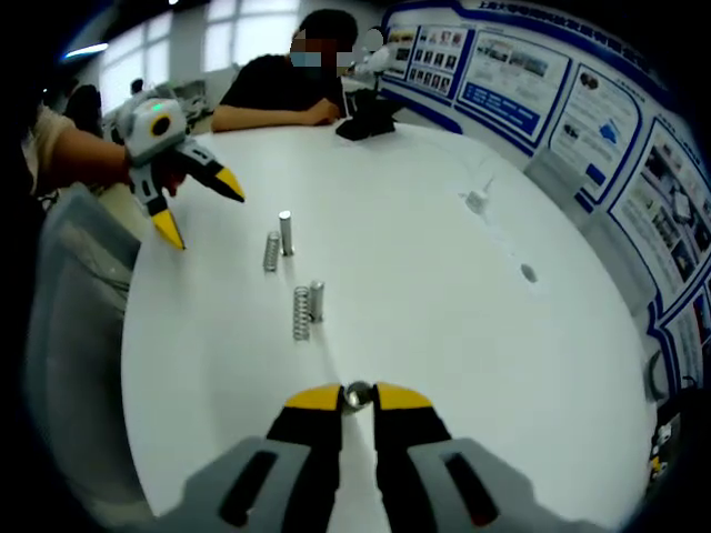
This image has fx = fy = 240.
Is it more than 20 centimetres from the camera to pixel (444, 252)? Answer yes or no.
yes
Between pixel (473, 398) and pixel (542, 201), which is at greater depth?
pixel (542, 201)
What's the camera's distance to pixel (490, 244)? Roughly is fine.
approximately 35 centimetres
